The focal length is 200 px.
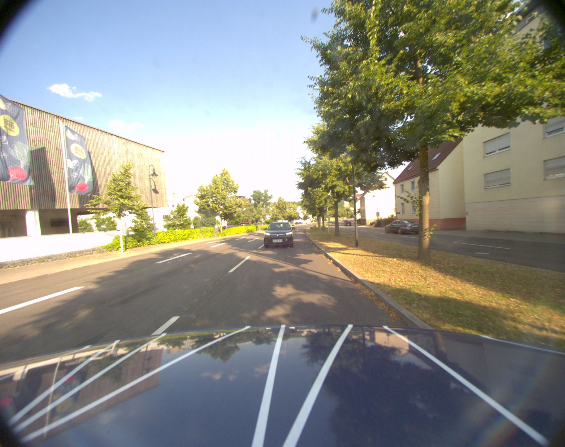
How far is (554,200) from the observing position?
12379mm

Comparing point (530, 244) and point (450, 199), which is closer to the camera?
point (530, 244)

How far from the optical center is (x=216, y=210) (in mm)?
24097

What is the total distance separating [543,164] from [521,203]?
8.79 ft

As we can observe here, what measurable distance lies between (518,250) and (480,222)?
33.7 feet

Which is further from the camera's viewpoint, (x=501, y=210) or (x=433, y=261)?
(x=501, y=210)

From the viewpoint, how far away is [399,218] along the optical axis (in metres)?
29.8

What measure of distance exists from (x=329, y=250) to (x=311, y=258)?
1882mm

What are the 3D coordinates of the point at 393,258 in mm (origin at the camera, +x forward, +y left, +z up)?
(7622, -4234, -1265)

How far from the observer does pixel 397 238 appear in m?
17.2

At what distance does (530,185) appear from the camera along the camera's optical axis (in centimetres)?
1351

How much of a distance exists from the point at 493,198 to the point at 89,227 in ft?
211

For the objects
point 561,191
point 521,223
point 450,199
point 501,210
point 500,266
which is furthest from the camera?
point 450,199

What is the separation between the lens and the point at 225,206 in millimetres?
24991

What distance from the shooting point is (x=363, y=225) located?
160 feet

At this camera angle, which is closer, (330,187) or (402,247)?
(402,247)

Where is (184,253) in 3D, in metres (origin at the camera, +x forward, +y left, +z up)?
(12.07, 6.03, -1.70)

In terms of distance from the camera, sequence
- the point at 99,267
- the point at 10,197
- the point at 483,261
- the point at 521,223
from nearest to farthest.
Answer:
the point at 483,261 → the point at 99,267 → the point at 10,197 → the point at 521,223

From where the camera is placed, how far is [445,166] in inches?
836

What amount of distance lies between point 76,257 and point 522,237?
89.9 feet

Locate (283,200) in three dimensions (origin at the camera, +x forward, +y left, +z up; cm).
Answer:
(6119, -6, 779)

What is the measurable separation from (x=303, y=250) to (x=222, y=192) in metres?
16.0

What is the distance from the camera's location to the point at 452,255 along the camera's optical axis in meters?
8.73
